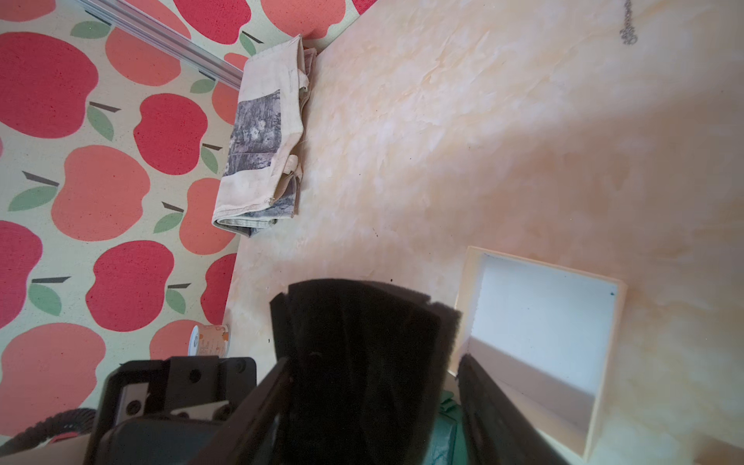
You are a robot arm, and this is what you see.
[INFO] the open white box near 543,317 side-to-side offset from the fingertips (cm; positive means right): 11.3
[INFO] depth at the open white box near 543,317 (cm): 17.5
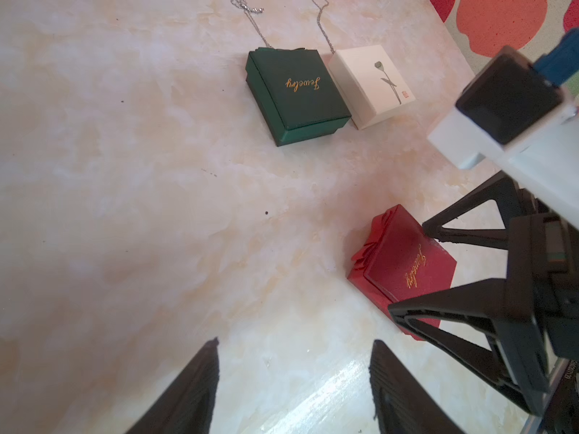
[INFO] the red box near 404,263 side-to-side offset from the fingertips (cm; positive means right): 9.6
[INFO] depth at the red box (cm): 21.7
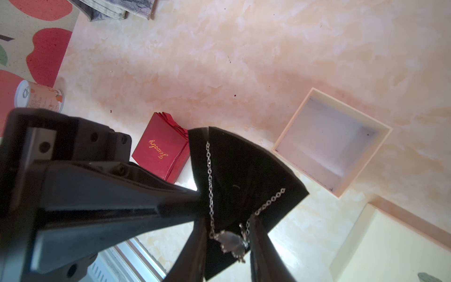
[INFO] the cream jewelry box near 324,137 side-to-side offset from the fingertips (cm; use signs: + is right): 12.5
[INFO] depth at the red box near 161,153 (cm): 24.7
